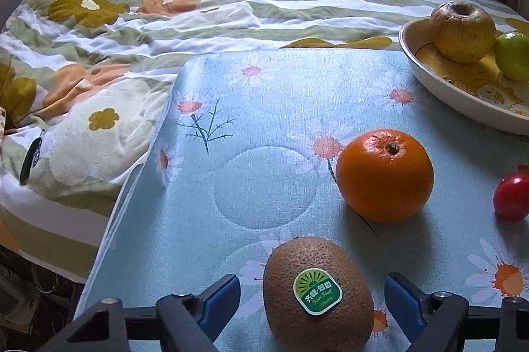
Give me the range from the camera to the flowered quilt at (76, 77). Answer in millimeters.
640
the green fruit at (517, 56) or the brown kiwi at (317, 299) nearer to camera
brown kiwi
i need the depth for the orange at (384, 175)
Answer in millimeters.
168
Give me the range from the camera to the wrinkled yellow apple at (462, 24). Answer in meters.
0.256
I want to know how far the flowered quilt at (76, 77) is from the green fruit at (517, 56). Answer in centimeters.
92.3
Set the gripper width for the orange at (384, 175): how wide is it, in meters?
0.054
